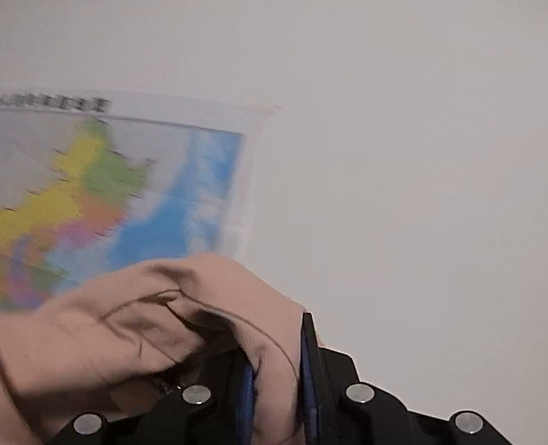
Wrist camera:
Tell me how far into the scene the point at (446, 174) sits, measured from the camera. I need it in mm. Leave out the unit. -> 513
Tell me how far into the scene the point at (210, 25) sits, measured from the camera. I need it in mm. Leave out the unit. -> 576
Tell me how far into the scene the point at (490, 164) sits, measured from the camera. I need it in mm. Leave out the unit. -> 508
